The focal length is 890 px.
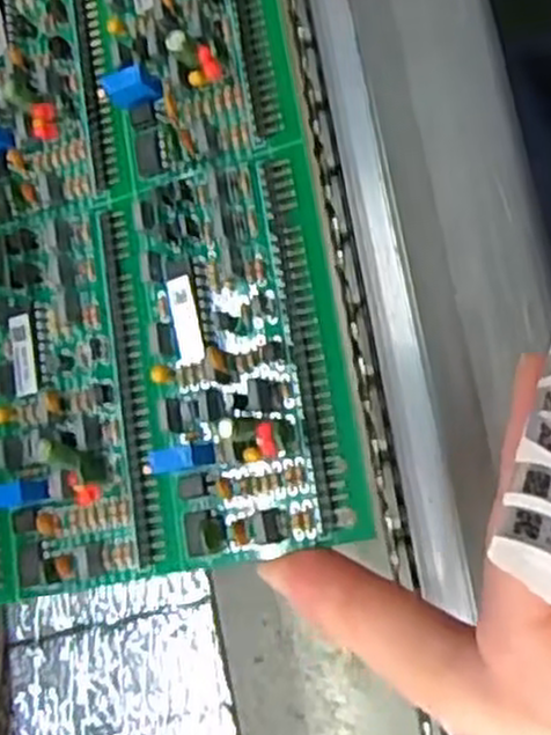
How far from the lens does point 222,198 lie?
19.2 centimetres

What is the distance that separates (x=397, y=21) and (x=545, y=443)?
0.14 m

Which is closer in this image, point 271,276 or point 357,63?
point 271,276

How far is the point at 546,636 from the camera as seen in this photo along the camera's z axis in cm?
12.3

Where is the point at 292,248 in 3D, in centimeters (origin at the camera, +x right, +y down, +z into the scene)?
(0.4, -2.6, 18.8)

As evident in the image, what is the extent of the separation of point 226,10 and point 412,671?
144mm

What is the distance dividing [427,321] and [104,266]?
77 mm

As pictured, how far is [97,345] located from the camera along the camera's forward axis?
202 millimetres

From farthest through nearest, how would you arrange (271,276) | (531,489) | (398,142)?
1. (398,142)
2. (271,276)
3. (531,489)

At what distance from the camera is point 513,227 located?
0.704 feet

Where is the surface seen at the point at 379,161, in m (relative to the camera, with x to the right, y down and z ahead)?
(0.027, -0.053, 0.223)

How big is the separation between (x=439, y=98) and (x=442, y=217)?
32mm

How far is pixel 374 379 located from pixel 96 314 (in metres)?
0.07

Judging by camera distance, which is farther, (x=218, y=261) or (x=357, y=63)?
(x=357, y=63)

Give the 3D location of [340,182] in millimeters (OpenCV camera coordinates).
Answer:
(18, -50, 233)

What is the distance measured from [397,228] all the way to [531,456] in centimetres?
10.6

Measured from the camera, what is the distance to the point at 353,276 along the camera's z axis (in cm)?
22.9

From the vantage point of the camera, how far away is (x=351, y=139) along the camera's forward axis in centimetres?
23.0

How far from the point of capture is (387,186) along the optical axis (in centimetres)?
22.2

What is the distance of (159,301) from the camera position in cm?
19.8

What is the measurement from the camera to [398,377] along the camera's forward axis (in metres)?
0.22

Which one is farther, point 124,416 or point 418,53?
point 418,53

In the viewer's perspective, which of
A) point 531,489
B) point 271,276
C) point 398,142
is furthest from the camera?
point 398,142
